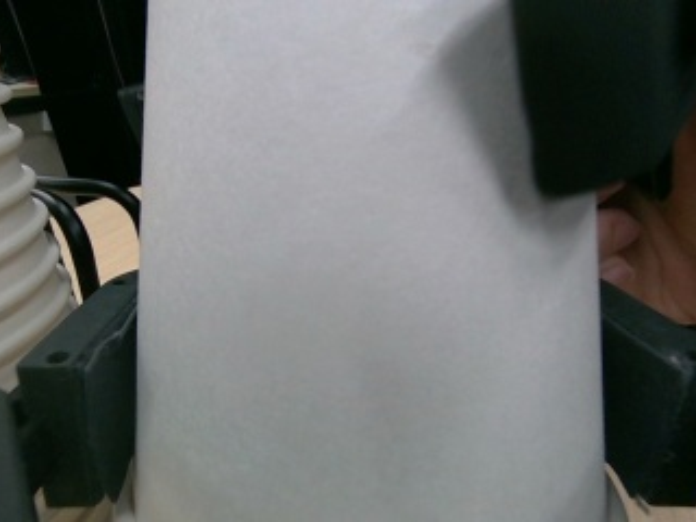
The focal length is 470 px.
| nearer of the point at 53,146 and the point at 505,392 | The point at 505,392. |
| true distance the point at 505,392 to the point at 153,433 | 4.6 cm. |
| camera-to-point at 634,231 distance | 14.4 cm. |
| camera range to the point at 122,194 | 17.1 cm. |
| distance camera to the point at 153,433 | 6.2 cm. |
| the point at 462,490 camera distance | 5.5 cm. |
